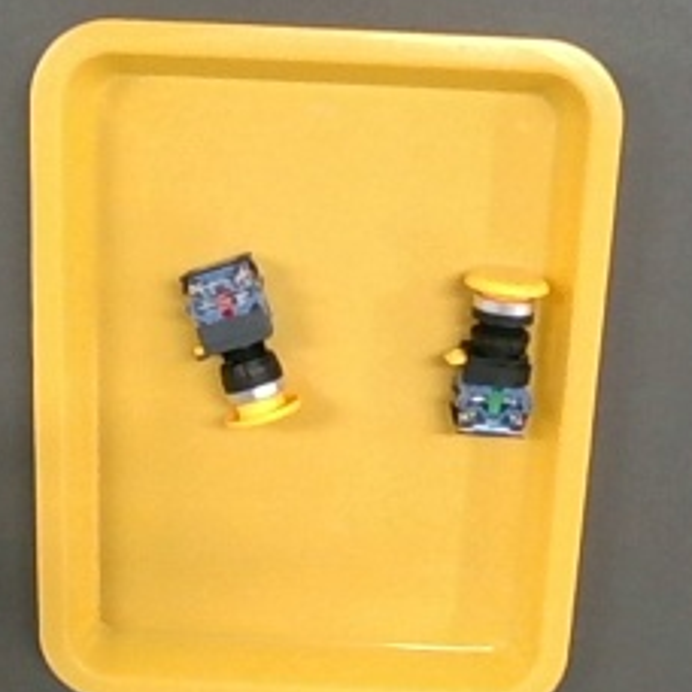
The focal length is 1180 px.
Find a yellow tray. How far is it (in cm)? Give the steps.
Position in the image: (350, 556)
Endpoints: (35, 358), (596, 382)
Size in pixels = √((596 − 35)² + (382 − 358)²) = 562 px
Physical size ≈ 26.4 cm
Depth = focal length × physical size ÷ size in pixels = 1180 × 26.4 ÷ 562 = 55.4 cm
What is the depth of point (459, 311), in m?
0.574
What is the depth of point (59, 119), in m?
0.527
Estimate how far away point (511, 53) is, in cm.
52.2
